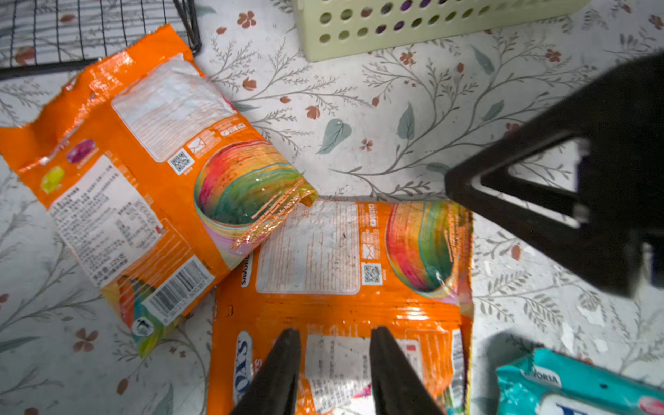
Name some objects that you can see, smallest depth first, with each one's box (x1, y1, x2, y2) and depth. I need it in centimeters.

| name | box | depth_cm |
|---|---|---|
| orange snack bag | [208, 201, 472, 414] | 13.4 |
| orange snack bag | [0, 25, 317, 356] | 13.7 |
| light green plastic basket | [293, 0, 590, 61] | 16.6 |

